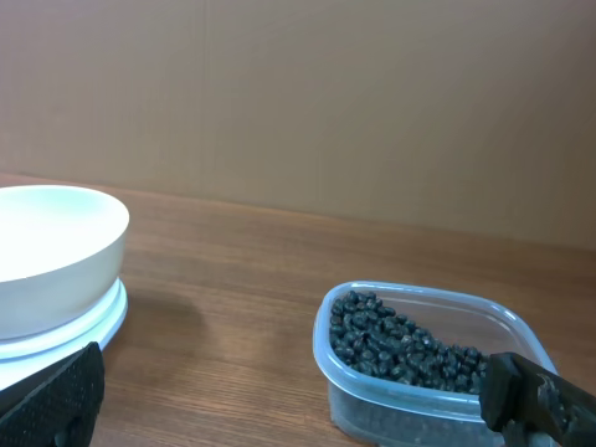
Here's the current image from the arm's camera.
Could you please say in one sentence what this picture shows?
The picture shows a white bowl and a clear container of small dark pieces on a brown wood-look surface, seen from between two dark gripper fingers.
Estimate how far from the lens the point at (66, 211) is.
About 383 mm
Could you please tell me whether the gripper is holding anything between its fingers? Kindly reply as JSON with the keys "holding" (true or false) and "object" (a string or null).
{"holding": false, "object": null}
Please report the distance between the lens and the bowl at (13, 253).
About 367 mm
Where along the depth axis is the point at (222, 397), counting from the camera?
About 308 mm
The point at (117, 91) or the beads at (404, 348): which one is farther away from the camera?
The point at (117, 91)
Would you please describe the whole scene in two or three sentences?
A clear plastic container partly filled with small, dark, bean-like pieces sits on a brown wood-look surface at the right. At the left is a white bowl resting on white, plate-like pieces, with a plain beige wall behind. Dark gripper fingers show at the lower left and lower right edges.
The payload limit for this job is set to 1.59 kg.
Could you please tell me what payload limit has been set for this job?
1.59 kg
